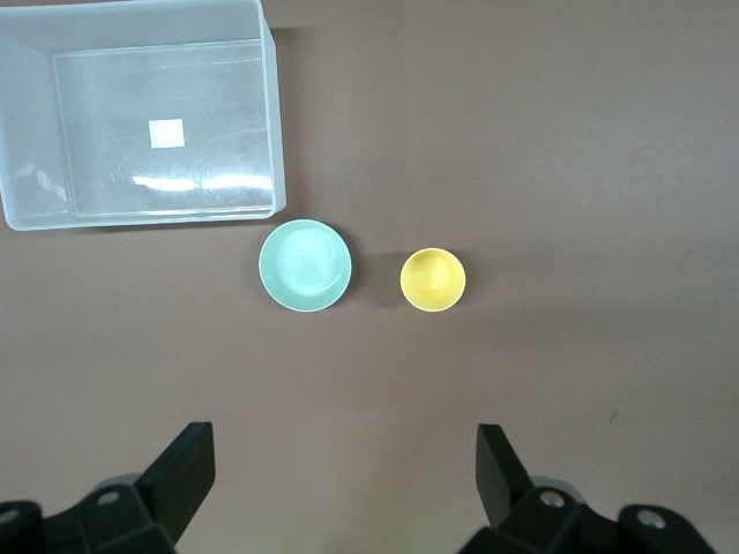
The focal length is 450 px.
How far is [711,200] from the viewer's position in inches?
23.09

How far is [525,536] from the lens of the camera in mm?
91

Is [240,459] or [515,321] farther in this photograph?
[240,459]

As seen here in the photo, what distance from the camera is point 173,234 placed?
614mm

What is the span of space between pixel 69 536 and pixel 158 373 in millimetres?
604

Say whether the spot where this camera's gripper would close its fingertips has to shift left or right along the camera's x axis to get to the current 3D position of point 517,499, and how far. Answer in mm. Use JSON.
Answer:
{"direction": "right", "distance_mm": 47}

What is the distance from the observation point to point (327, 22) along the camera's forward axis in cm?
56.7

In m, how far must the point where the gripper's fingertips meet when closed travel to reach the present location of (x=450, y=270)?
0.435

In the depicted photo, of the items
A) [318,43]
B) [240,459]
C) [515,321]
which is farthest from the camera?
[240,459]

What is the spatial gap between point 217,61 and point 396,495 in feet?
2.154

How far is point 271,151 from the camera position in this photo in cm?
51.2

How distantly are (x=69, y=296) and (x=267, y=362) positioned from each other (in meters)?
0.296

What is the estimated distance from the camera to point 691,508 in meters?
0.655

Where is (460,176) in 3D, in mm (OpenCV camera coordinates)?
(115, -140, 591)

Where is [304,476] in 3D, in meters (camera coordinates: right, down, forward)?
(-0.103, 0.290, 0.665)

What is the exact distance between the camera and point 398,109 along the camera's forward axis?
0.580 m

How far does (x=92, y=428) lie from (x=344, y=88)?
24.09 inches

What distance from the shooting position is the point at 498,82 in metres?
0.572

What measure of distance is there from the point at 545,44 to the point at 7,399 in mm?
903

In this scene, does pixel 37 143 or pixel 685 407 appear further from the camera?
pixel 685 407

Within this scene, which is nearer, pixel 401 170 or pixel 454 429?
pixel 401 170

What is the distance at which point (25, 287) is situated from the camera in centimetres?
63.1

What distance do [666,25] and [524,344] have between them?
442 millimetres

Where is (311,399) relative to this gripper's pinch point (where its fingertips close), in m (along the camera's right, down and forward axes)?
(-0.079, 0.108, 0.482)

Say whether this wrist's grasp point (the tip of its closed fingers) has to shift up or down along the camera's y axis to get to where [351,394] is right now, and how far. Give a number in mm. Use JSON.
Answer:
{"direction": "down", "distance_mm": 99}

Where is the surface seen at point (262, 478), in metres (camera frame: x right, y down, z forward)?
(-0.166, 0.295, 0.667)

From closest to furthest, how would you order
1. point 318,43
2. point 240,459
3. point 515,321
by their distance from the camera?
point 318,43, point 515,321, point 240,459
